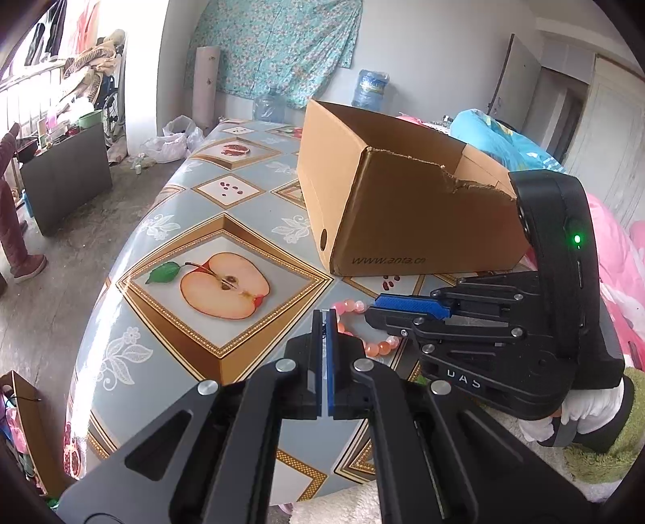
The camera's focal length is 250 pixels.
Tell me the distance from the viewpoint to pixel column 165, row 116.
1293 millimetres.
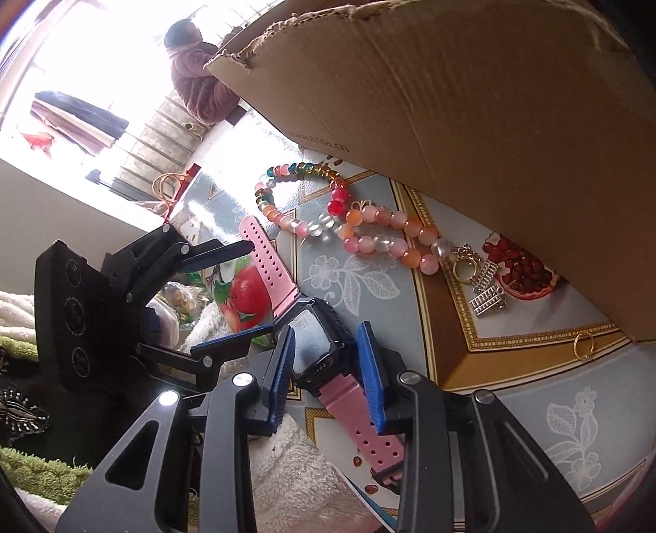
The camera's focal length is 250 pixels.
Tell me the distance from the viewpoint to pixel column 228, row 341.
141 millimetres.
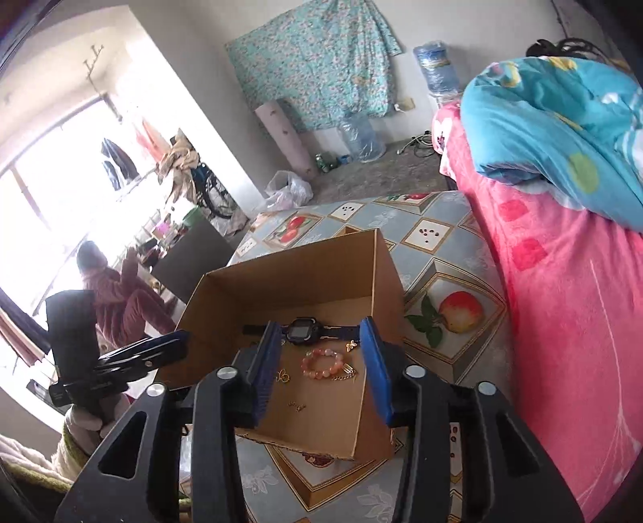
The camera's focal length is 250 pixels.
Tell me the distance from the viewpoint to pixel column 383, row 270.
238 millimetres.
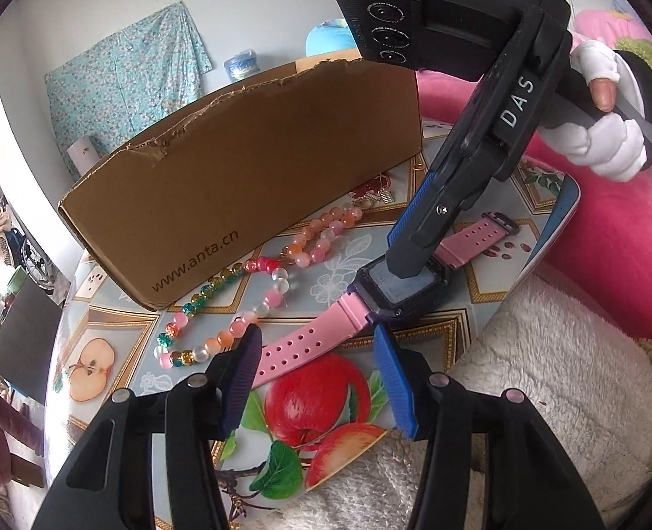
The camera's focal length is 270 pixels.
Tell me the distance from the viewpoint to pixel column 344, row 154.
202 millimetres.
